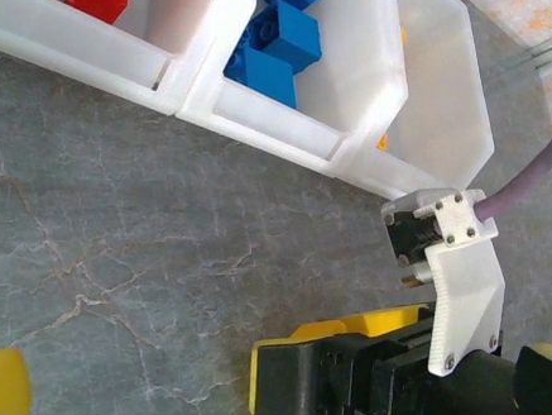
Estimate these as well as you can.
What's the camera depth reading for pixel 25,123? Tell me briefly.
The range from the camera to pixel 25,123 is 226 mm.
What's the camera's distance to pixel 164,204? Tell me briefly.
Pixel 164,204 sits 265 mm from the camera.
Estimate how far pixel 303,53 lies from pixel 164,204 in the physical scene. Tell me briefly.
The vector from pixel 164,204 to pixel 303,53 has a length of 144 mm.
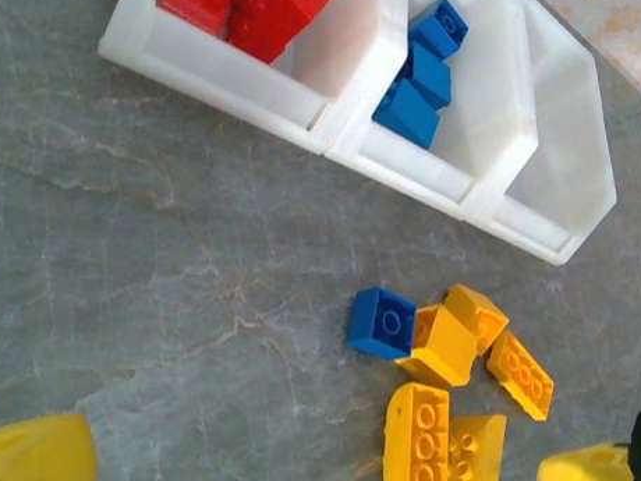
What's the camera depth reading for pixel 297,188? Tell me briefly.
The range from the camera to pixel 297,188 is 317 mm.
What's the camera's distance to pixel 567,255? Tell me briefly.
Pixel 567,255 sits 421 mm from the camera.
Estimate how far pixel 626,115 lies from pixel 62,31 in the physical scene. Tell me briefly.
The vector from pixel 62,31 to pixel 626,115 has a length of 698 mm.
